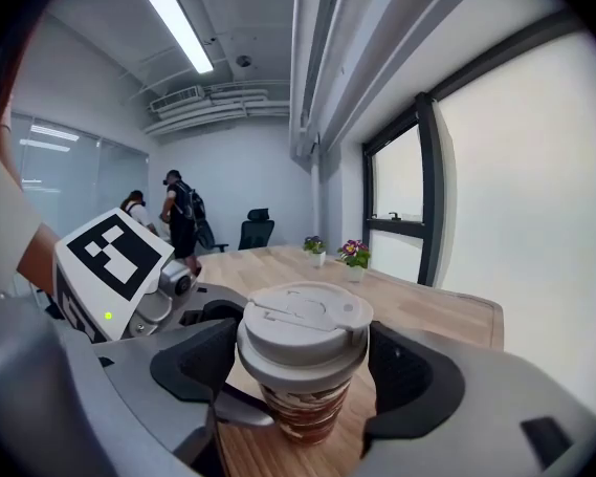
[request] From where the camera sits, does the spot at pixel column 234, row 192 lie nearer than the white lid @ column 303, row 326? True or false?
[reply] false
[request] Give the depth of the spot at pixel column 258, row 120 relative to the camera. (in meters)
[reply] 2.455 meters
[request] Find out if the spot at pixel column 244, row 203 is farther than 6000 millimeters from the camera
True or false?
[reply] false
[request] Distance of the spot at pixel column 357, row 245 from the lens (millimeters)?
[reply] 549 millimeters
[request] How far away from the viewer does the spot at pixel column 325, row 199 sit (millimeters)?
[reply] 2367 millimeters
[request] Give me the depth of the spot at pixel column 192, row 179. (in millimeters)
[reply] 2513 millimeters
